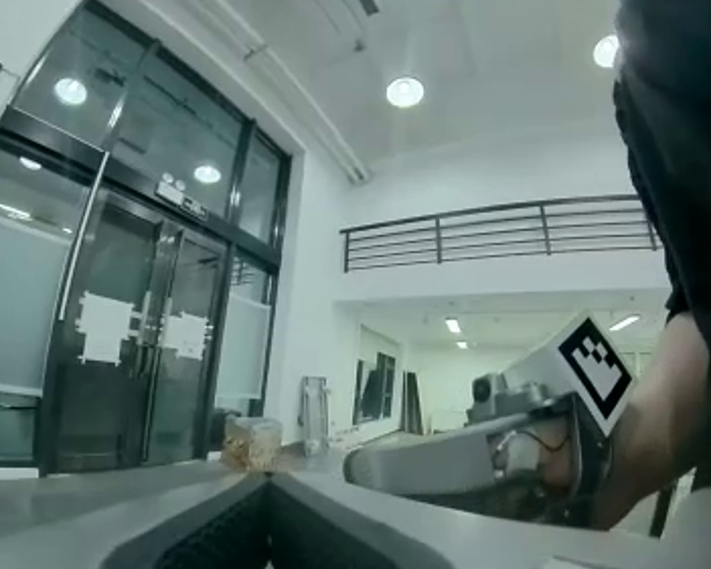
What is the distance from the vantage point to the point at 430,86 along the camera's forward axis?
13.763 feet

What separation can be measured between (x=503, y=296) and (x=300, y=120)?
12.547 ft

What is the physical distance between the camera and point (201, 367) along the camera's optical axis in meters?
2.84

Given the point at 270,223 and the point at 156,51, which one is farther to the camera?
the point at 270,223

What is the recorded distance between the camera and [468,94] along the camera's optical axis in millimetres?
4235

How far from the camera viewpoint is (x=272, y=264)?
4050 millimetres

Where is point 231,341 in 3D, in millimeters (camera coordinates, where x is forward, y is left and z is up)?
(3331, 1438, -660)

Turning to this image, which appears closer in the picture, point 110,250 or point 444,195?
point 110,250

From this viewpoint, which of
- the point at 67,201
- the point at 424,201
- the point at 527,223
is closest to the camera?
the point at 67,201

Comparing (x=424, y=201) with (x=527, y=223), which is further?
(x=424, y=201)

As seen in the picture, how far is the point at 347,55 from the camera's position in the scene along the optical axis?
149.08 inches

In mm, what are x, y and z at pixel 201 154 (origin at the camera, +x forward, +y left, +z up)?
(3250, 1751, 1623)

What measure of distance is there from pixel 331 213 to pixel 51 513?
5.14 m

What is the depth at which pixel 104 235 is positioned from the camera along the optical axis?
2017mm

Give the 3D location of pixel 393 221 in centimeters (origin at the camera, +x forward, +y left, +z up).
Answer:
(496.9, -61.9, 99.2)

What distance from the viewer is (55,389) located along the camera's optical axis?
147.1cm

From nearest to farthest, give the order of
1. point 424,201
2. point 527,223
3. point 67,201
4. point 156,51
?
point 67,201, point 156,51, point 527,223, point 424,201

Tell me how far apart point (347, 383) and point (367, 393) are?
134.8cm

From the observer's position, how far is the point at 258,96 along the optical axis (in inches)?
147.33

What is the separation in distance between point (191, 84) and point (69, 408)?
390.4cm

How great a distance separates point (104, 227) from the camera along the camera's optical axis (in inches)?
79.51

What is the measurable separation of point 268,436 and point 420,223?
12.239 feet

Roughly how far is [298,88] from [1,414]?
4.92 meters
